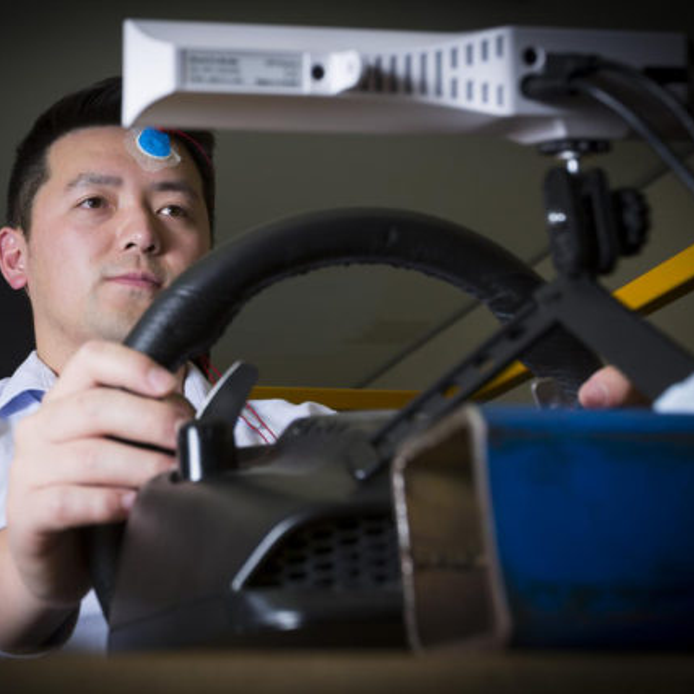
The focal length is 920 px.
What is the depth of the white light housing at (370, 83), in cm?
34.3
